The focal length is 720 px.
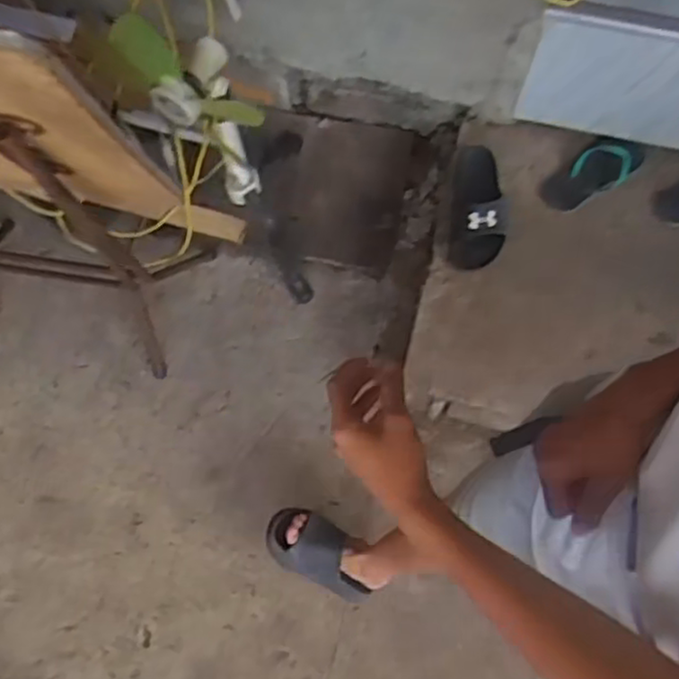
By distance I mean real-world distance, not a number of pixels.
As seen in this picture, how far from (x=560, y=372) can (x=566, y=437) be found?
86.7 centimetres

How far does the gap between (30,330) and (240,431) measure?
0.551 metres

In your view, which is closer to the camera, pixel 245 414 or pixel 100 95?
pixel 100 95

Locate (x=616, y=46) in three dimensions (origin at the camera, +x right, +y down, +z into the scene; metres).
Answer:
(0.500, -0.529, 1.294)

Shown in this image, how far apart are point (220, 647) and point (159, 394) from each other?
542mm

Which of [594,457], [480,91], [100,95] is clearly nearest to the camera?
[594,457]

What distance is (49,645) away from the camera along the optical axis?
1.440 meters

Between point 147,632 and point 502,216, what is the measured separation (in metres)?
1.109

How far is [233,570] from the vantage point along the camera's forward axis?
1.471 metres

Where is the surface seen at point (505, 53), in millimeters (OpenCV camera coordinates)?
(315, -544, 1363)

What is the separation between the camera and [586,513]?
1.806 feet

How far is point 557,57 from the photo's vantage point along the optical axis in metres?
1.336

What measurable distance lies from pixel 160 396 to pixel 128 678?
57.1cm

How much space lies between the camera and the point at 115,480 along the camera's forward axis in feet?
5.070

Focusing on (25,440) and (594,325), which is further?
(25,440)

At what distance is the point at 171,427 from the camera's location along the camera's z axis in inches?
62.16

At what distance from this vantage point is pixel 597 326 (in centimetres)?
141.7

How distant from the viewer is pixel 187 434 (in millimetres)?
1575

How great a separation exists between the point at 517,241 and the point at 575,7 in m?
0.441

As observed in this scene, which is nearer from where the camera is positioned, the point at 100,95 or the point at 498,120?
the point at 100,95

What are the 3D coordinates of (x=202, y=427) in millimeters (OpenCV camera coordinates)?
(-301, 193, 1577)

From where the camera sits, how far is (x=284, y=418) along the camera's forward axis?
1552 mm

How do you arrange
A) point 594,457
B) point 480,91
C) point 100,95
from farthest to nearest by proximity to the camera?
point 480,91, point 100,95, point 594,457
